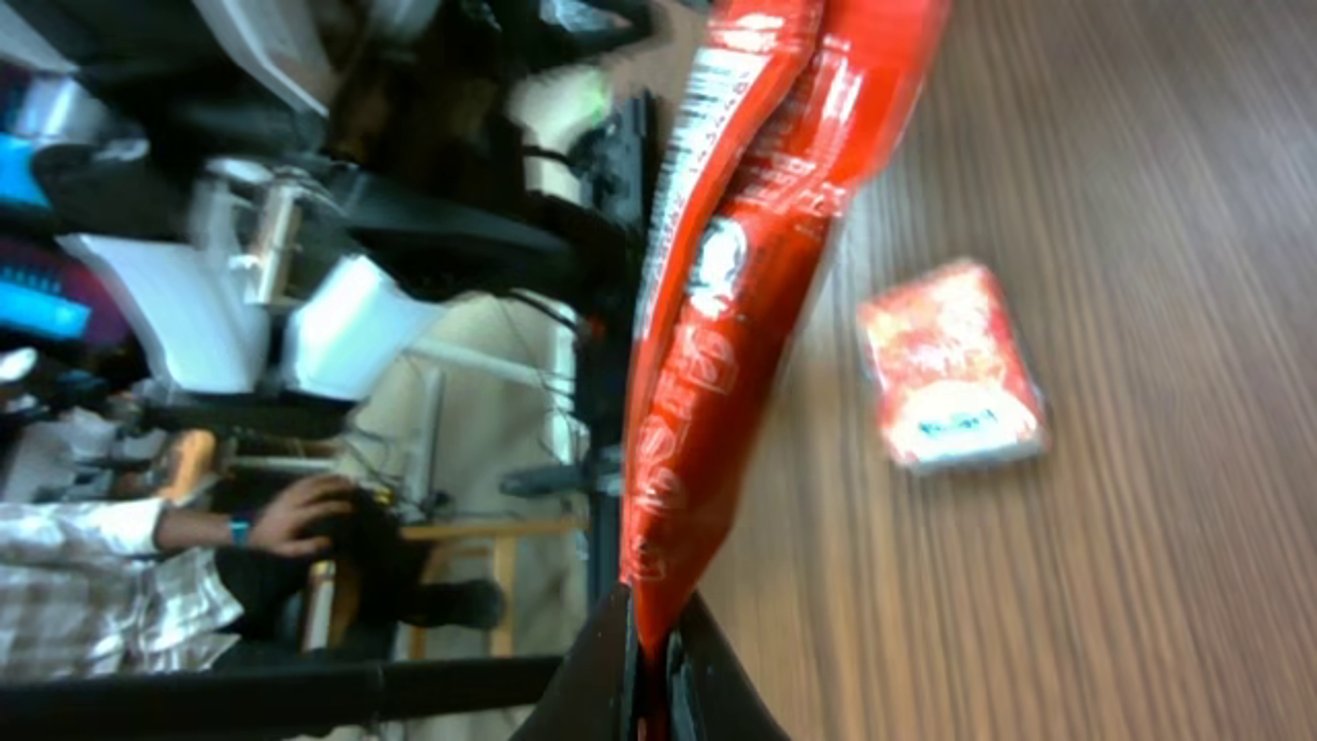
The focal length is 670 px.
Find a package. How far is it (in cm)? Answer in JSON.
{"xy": [962, 400], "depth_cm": 24.8}
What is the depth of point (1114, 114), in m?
0.259
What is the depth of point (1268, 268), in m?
0.214
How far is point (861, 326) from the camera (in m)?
0.324
